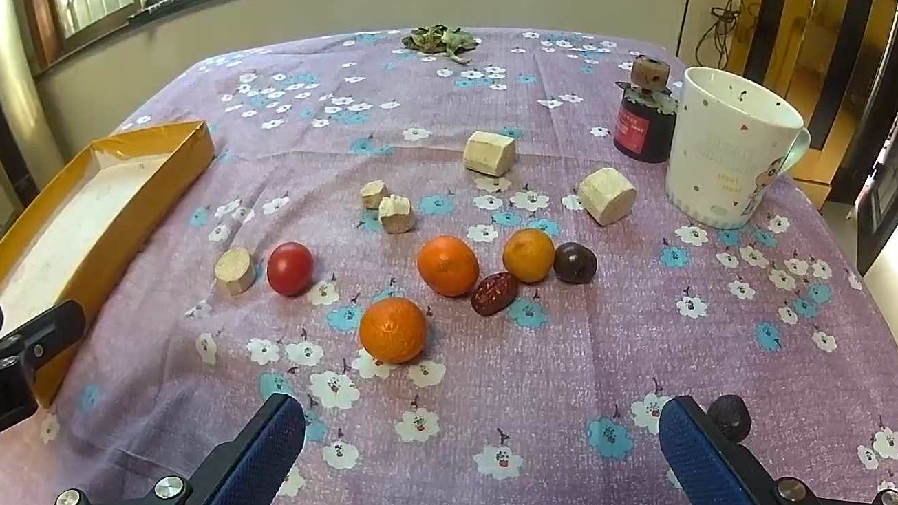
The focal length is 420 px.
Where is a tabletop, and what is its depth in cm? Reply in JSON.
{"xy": [482, 504], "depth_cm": 16.6}
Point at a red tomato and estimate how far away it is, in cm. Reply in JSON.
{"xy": [289, 268], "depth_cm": 23.5}
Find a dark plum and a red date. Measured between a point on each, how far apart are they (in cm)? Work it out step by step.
Dark plum: pixel (575, 263), depth ≈ 24.5 cm
Red date: pixel (494, 292), depth ≈ 23.6 cm
Offset across the image ≈ 5.1 cm
Depth offset = 24.5 - 23.6 = 0.9 cm
Straight-line distance = √(offset across the image² + depth offset²) = √(5.1² + 0.9²) = 5.2 cm
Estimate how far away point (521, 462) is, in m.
0.18
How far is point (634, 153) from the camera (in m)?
0.36
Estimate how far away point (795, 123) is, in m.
0.24
